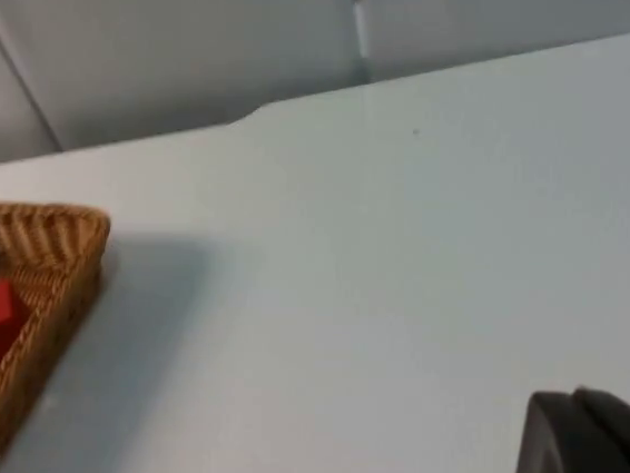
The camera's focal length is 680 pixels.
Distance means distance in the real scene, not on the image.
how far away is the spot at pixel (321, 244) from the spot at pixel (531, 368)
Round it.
Roughly 22cm
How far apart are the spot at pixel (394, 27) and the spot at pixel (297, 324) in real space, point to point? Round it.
Roughly 42cm
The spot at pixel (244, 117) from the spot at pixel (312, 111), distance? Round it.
Roughly 8cm
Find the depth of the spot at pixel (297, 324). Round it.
Roughly 56cm
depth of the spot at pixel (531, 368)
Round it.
Roughly 50cm
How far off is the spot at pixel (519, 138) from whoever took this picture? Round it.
Roughly 70cm
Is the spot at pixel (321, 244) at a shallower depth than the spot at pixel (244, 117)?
Yes
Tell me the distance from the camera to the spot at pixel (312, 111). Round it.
Roughly 79cm
